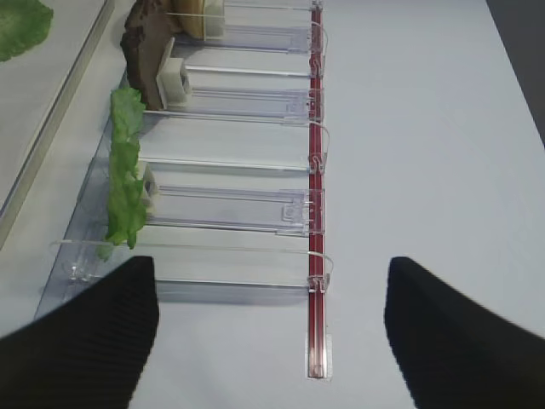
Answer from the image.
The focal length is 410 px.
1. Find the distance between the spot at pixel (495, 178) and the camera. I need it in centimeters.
I'd say 34.9 centimeters.
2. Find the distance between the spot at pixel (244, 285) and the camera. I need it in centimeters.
Roughly 29.2 centimeters.
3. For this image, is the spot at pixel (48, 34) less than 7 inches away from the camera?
No
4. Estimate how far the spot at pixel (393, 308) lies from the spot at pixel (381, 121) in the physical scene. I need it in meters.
Around 0.293 meters, point to point.
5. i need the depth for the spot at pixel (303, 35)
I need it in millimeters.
454 millimeters from the camera.
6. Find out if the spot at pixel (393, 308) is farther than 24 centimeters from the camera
No
